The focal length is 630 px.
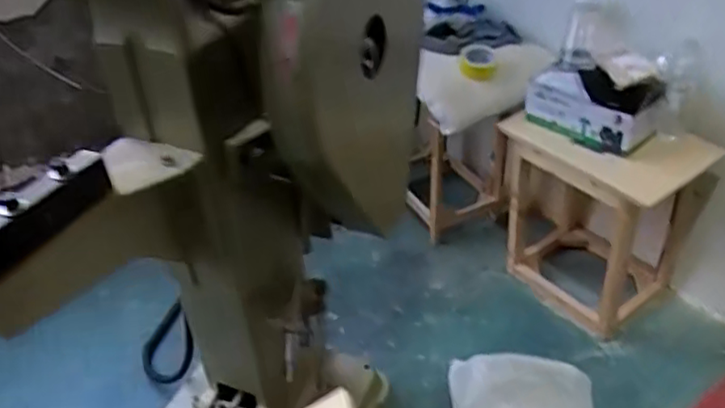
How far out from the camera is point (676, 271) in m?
1.700

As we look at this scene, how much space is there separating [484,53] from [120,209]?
1142mm

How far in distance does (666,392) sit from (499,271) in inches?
22.37

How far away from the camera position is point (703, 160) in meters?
1.432

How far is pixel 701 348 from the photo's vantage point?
1595 millimetres

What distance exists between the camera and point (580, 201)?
76.60 inches

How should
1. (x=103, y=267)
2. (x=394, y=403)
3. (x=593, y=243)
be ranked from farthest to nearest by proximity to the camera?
1. (x=593, y=243)
2. (x=394, y=403)
3. (x=103, y=267)

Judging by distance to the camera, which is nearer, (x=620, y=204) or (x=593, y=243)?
(x=620, y=204)

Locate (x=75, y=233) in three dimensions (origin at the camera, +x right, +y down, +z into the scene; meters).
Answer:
(-0.372, 0.038, 0.818)

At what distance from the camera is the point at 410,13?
959 mm

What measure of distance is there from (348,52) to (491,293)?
110.8cm

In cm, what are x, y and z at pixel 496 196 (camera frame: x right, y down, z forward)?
(43.4, -2.4, 203.9)

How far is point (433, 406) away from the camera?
5.102 ft

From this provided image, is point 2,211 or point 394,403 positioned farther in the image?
point 394,403

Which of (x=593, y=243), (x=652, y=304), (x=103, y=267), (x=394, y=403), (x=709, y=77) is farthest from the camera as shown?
(x=593, y=243)

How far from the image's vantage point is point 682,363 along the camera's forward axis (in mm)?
1575

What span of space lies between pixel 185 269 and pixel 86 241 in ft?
1.408

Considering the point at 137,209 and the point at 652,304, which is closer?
the point at 137,209

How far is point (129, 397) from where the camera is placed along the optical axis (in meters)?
1.687

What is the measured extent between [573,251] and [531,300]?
27.9 cm

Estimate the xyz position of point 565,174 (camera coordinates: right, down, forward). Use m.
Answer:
(0.493, -0.073, 1.534)

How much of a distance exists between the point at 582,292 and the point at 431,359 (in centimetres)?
55.7

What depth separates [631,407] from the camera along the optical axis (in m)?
1.545
